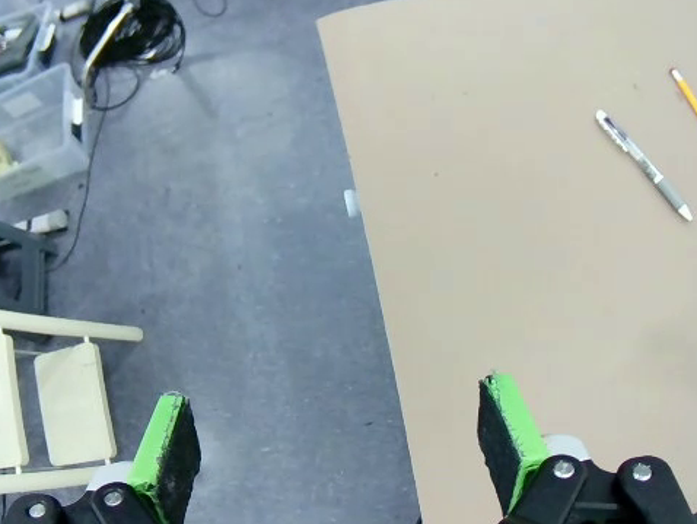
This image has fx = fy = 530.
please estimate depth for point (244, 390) 4.4 feet
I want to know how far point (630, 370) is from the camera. 1.4 feet
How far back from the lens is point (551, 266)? 1.5 feet
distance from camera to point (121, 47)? 5.6 feet
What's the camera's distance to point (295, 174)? 4.9 feet
